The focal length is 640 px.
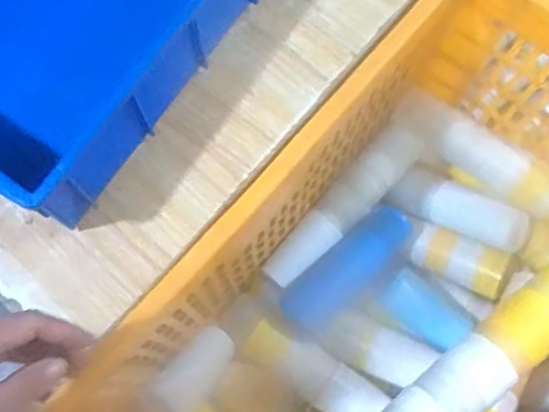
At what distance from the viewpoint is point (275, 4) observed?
2.002 feet

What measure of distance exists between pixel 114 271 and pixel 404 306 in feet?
1.28

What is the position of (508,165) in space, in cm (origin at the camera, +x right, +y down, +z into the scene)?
(28.4, -5.1, 80.0)

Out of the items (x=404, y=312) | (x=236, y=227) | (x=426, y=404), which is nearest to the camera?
(x=236, y=227)

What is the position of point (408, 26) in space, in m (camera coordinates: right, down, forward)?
(0.127, -0.172, 0.609)

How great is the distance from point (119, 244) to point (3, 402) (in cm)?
19.0

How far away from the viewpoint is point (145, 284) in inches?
21.38

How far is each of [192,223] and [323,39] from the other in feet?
0.71

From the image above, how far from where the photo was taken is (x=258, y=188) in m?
0.56

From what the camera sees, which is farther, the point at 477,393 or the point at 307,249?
the point at 307,249

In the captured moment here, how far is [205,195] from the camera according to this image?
0.56 m

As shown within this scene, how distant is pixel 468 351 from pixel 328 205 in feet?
0.88

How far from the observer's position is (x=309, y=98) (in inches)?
23.03

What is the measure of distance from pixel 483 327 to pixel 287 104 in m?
0.31

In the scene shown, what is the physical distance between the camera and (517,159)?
79.6cm

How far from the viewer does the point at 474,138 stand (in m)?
0.80

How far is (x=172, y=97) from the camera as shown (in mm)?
575

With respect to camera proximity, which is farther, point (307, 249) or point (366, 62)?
point (307, 249)

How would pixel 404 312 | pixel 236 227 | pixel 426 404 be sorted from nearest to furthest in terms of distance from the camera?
1. pixel 236 227
2. pixel 426 404
3. pixel 404 312

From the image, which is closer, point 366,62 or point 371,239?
point 366,62

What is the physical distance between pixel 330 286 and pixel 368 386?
0.413 ft

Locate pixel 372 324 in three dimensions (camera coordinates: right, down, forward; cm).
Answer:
(11.6, 14.1, 79.3)

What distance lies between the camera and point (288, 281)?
0.83 m
